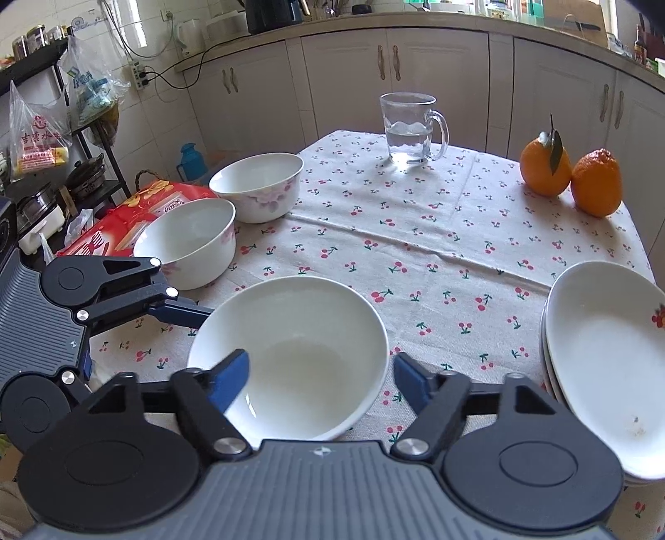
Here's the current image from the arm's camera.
Between the white bowl at column 308, row 332 and the surface at column 146, row 217, the lens is nearest to the white bowl at column 308, row 332.
The camera sees the red package at column 137, row 216 at a depth of 494 millimetres.
The scene depth at the cherry-print tablecloth at column 416, row 233 is 303 millimetres.
In this image, the depth of the surface at column 554, row 324 is roughly 165 millimetres.
Going straight from the cherry-print tablecloth at column 416, row 233 to the red package at column 137, row 216 covers 485 millimetres.
In camera coordinates, the surface at column 70, row 190 has a depth of 982 millimetres.
The photo places the surface at column 153, row 77 at a depth of 1191 millimetres.
